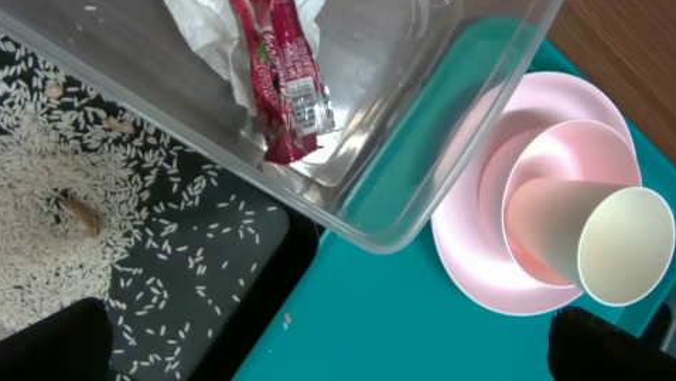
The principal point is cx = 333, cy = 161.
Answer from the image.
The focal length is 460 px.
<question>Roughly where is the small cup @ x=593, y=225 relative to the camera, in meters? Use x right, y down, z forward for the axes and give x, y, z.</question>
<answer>(0.162, 0.040, 0.285)</answer>
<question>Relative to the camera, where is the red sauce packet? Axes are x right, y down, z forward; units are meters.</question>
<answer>(-0.030, -0.037, 0.246)</answer>
